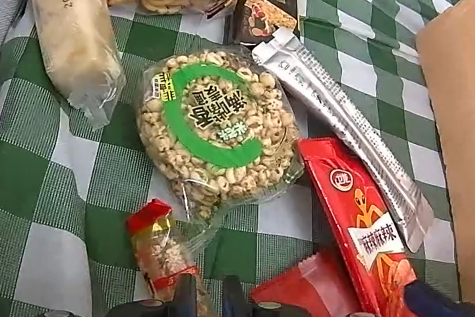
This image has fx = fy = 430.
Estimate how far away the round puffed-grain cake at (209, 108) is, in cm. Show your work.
Real size ≈ 8.3 cm
Edges: (184, 53), (252, 202)
Apparent size = √((252 − 184)² + (202 − 53)²) = 164 px
Distance from the camera = focal length × real size / apparent size = 430 × 8.3 / 164 = 21.8 cm
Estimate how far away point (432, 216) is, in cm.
26.9
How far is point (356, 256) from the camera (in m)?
0.201
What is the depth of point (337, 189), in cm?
21.4
